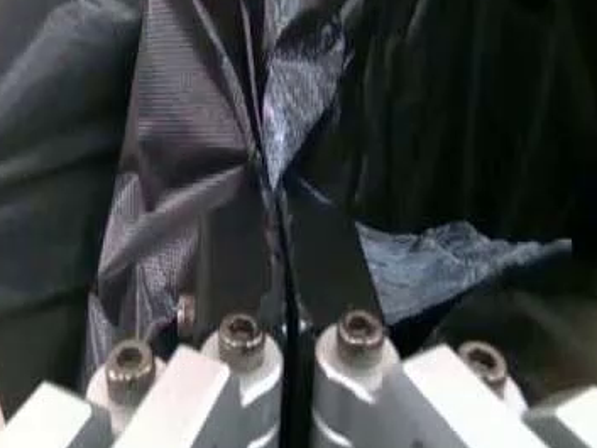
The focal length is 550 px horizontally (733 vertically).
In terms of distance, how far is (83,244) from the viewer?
0.164m

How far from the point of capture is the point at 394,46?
0.586 ft

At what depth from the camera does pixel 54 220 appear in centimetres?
15.9

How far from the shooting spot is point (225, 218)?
11.1 cm

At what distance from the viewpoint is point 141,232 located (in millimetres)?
123

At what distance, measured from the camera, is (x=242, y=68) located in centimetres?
11.5

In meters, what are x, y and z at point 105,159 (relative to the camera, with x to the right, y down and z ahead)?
(-0.059, -0.015, 0.160)

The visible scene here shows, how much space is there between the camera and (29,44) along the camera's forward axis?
0.483ft

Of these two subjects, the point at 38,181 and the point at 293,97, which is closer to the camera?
the point at 293,97

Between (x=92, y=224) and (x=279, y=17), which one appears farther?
(x=92, y=224)

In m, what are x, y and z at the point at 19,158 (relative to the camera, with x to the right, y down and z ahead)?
(-0.082, -0.014, 0.151)

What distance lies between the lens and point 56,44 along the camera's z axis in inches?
5.80

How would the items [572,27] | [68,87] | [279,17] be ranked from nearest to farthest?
[279,17], [68,87], [572,27]

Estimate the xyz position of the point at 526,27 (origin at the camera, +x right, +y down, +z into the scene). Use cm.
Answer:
(7.3, -4.8, 18.7)

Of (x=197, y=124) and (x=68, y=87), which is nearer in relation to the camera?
(x=197, y=124)

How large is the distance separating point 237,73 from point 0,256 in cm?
9.4

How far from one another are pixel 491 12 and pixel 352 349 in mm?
123

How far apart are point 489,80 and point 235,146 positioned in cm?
10.8

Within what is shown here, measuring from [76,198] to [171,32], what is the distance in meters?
0.063

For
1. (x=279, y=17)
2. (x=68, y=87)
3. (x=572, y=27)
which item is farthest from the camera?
(x=572, y=27)

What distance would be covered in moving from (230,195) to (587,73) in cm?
13.9

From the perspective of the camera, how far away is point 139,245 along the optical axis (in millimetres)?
122
